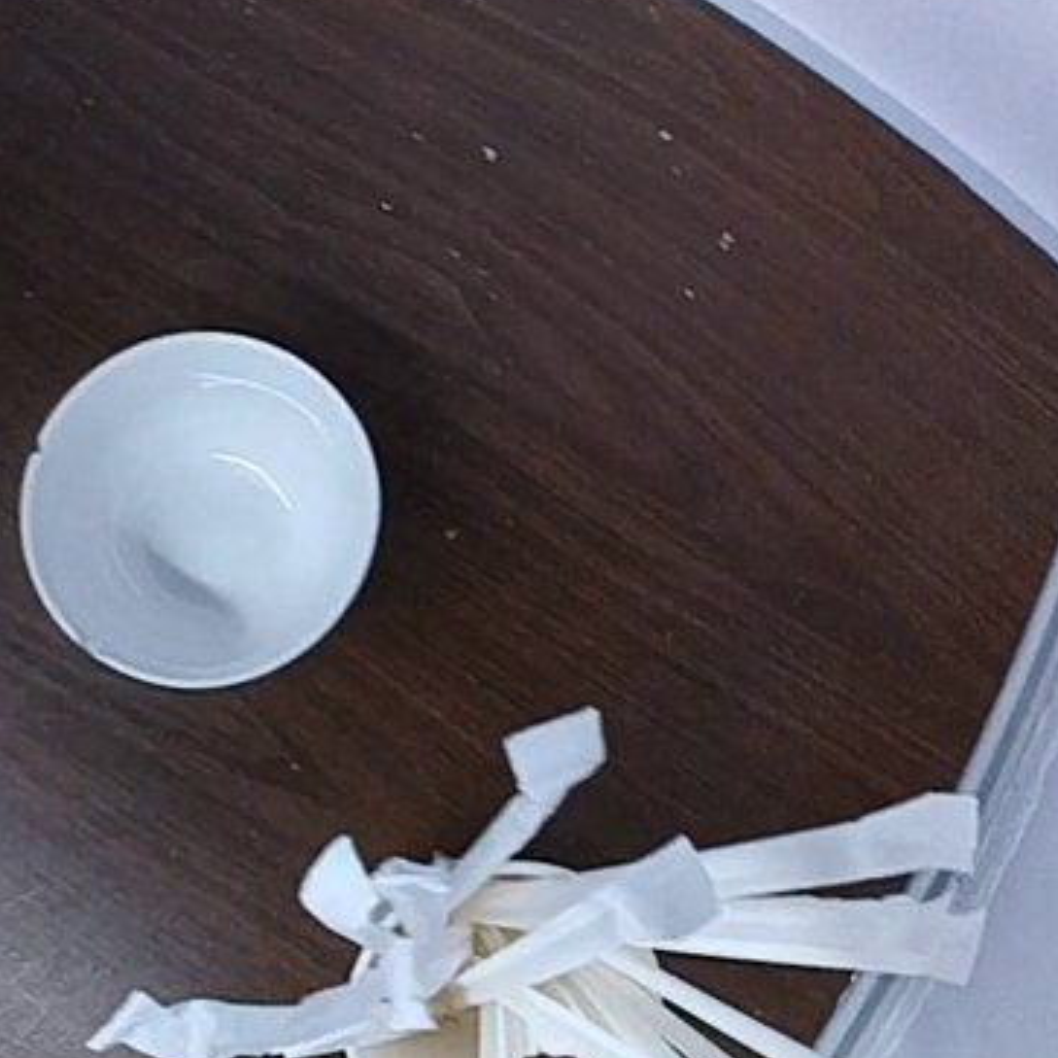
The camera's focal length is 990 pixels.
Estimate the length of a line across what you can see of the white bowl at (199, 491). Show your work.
True span ≈ 11.6 cm
Edges: (21, 510), (377, 510)
Apparent span = 377 - 21 = 356 px
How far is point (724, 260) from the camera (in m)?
0.41
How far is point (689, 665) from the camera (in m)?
0.38
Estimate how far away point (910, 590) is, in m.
0.39
